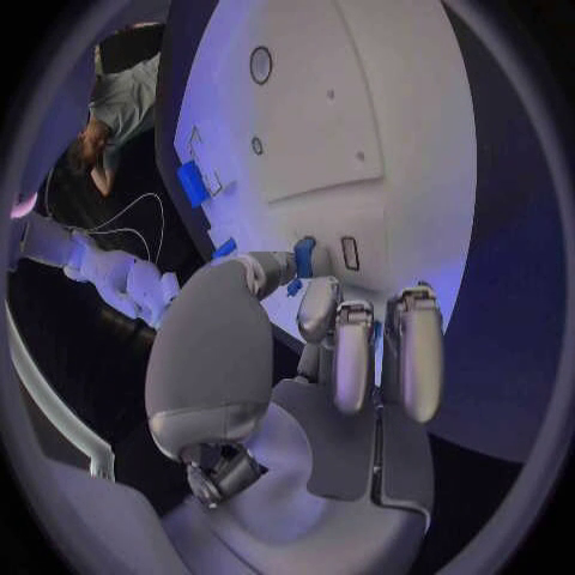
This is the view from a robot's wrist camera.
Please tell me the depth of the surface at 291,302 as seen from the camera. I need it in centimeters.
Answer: 24.7
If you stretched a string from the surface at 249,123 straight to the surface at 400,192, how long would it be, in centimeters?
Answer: 11.6
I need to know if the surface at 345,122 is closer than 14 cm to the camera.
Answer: Yes
